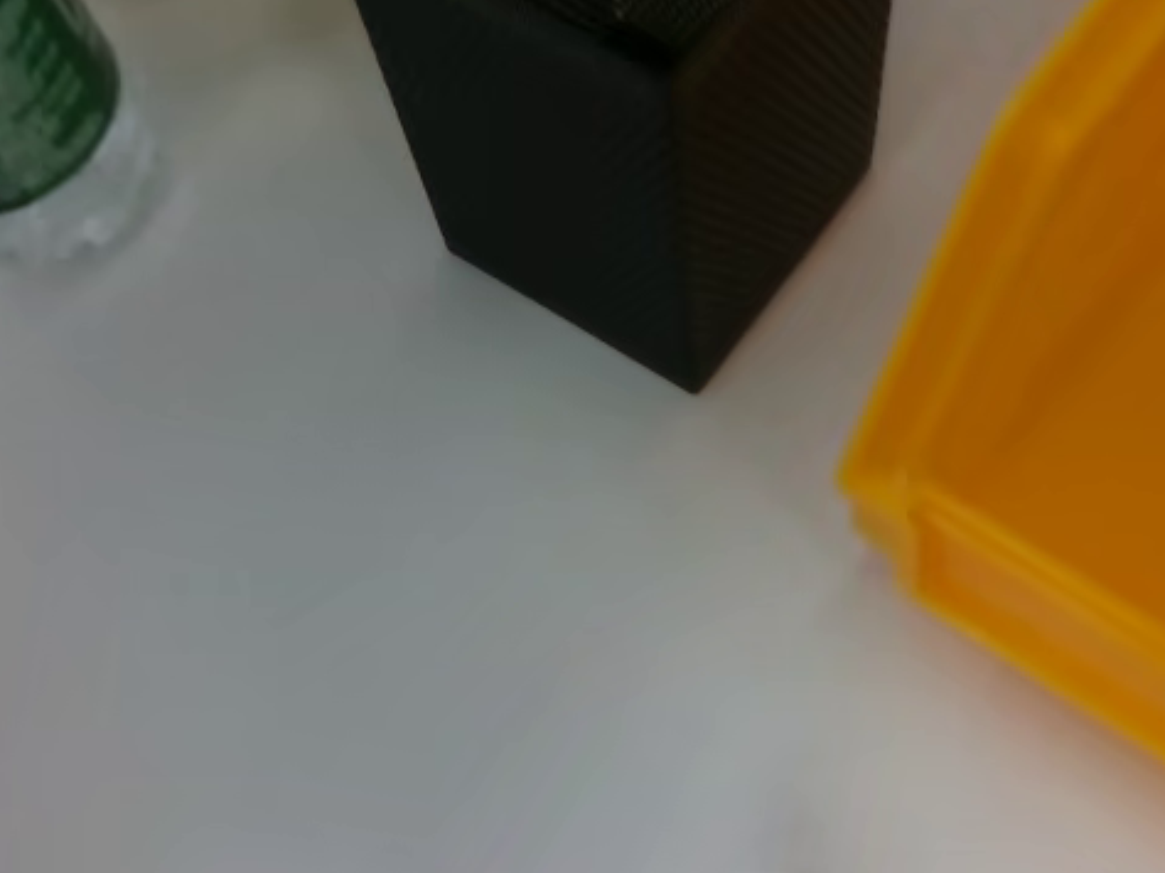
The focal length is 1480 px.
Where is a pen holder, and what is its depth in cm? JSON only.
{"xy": [637, 121], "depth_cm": 23.8}
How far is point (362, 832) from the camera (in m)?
0.30
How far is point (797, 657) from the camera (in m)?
0.30
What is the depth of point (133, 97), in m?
0.37
